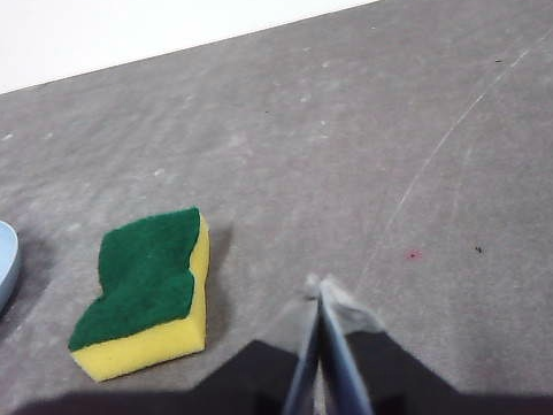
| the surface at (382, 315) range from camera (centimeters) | 27.1 |
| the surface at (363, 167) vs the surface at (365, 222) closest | surface at (365, 222) |
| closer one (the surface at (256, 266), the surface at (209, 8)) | surface at (256, 266) |
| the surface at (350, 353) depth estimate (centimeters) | 9.2 |
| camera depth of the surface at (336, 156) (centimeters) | 40.9 |
